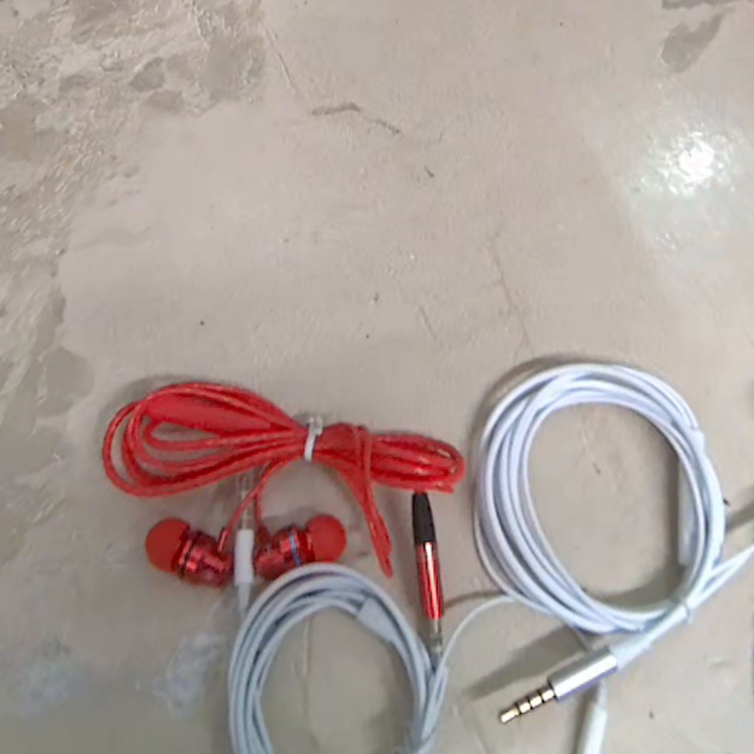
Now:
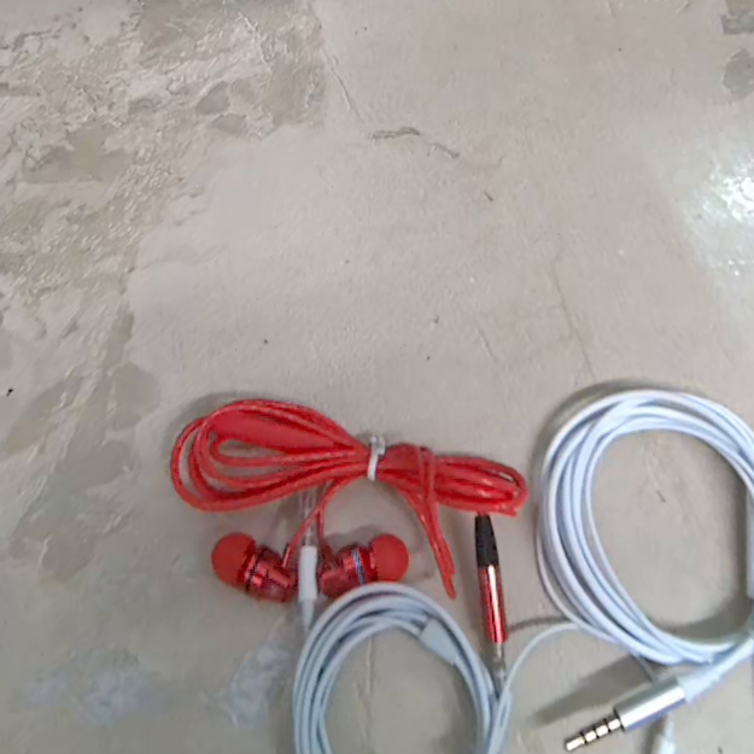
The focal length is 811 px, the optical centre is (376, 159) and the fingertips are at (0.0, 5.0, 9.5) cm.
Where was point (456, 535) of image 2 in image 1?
[393, 513]
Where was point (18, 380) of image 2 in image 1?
out of view
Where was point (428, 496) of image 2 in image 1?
[365, 475]
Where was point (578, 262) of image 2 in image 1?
[517, 237]
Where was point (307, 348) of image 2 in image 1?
[244, 329]
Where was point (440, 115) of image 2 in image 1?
[381, 90]
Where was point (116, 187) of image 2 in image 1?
[46, 167]
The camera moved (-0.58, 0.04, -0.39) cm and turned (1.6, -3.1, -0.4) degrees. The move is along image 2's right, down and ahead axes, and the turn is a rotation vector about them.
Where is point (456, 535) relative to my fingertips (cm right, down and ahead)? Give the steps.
Same point in image 1: (393, 513)
Lens distortion: small
With the camera's turn undone = (393, 513) rotated by (-1.6, 3.1, 0.4) degrees = (435, 542)
Shift in x = 435 − 456 = -21 px
Pixels from centre = 435 − 376 = 59 px
Depth = (focal length × move right − pixels from centre × move ahead) / shift = (811 × (-0.58) − 59 × (-0.39)) / (-21) = (-470.38 − (-23.01)) / (-21) = -447.37 / (-21) = 21.3 cm
Right of the camera ≈ 2.1 cm
Down from the camera ≈ 9.3 cm
From the fingertips = (right, down, depth) − fingertips = (2.1, 9.3, 21.3) − (0.0, 5.0, 9.5) = (2.1, 4.3, 11.8) cm
If I closed now, would that point be between the fingertips? no
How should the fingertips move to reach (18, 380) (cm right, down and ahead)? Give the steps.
Same point in image 1: out of view, so can't triangulate
Estimated depth ≈ 25.0 cm
Right of the camera ≈ -11.0 cm
Down from the camera ≈ 6.4 cm
From the fingertips = (right, down, depth) − fingertips = (-11.0, 6.4, 25.0) − (0.0, 5.0, 9.5) = (-11.0, 1.4, 15.5) cm
If I closed now, would that point be between the fingertips? no
